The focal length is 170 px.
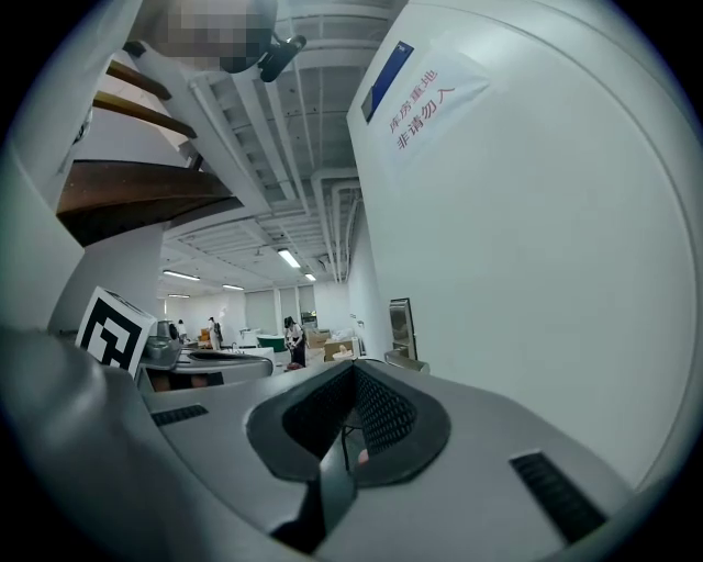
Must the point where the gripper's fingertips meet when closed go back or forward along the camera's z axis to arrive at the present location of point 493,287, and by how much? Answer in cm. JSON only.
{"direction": "forward", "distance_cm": 8.0}

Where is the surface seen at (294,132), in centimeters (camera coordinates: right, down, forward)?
(-49.8, -124.6, 110.6)

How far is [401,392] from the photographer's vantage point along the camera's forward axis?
0.065m

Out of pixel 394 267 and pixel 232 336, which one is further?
pixel 232 336

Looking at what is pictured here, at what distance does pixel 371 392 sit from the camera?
0.082m

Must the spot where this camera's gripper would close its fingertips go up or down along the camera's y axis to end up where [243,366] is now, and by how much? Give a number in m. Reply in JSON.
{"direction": "down", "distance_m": 0.037}

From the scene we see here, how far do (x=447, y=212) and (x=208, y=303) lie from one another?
5.586 meters

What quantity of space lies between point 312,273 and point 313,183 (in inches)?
122.32

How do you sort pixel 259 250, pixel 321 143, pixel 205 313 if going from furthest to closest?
pixel 205 313 → pixel 259 250 → pixel 321 143

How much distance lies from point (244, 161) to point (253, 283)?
3.613 meters

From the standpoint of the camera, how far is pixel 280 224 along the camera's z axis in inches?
96.02

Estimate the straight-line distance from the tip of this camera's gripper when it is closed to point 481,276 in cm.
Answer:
22.3

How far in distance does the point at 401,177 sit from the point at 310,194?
66.67 inches

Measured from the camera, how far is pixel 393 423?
0.061 meters

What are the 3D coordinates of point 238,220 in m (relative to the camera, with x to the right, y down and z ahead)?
(-1.502, -0.753, 1.866)

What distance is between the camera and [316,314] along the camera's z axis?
16.334 ft

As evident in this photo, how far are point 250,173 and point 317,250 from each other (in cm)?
242.9

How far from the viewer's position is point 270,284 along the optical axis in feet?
13.830

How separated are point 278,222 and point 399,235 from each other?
2453 mm

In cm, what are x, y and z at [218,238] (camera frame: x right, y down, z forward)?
(-224.0, -63.9, 226.5)

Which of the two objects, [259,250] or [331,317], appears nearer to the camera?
[259,250]

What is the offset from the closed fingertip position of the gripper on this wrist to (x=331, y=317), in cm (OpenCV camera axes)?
(-67.8, 123.0, 498.9)

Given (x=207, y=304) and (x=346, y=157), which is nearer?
(x=346, y=157)

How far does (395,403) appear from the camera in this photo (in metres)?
0.064

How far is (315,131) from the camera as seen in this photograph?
1.134 m

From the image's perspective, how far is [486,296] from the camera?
198 millimetres

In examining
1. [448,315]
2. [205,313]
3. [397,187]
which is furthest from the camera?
[205,313]
